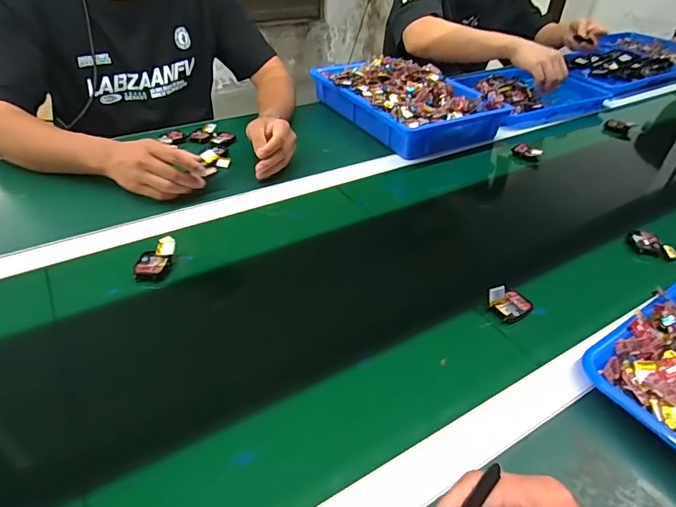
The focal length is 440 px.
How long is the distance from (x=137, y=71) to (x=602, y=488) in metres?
0.932

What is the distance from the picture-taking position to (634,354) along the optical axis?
42.9cm

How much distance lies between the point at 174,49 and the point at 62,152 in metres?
0.325

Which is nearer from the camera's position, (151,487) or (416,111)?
(151,487)

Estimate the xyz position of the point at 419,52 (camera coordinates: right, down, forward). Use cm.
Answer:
(18.8, -46.5, 102.2)

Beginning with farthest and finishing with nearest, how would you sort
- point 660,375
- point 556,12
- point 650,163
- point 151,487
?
1. point 556,12
2. point 650,163
3. point 660,375
4. point 151,487

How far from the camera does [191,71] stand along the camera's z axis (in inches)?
35.34

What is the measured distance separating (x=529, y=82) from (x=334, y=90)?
44.5cm

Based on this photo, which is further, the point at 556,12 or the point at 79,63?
the point at 556,12

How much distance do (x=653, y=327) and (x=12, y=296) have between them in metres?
0.774

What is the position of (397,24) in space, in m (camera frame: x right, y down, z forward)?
(0.146, -0.562, 1.086)

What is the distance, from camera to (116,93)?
844 millimetres

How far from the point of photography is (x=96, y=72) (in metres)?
0.804

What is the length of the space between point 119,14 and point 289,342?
27.51 inches

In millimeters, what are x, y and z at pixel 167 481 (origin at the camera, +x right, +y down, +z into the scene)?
(-135, 180, 349)

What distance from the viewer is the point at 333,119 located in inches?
36.59

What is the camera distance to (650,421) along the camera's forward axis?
37.3 centimetres

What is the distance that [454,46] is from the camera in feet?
3.204

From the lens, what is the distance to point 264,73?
89.7cm

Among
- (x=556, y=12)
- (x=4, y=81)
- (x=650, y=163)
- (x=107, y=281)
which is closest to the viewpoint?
(x=107, y=281)

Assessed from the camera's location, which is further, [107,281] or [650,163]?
[650,163]

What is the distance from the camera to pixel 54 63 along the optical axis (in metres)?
0.772

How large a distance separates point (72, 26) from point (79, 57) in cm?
4.9
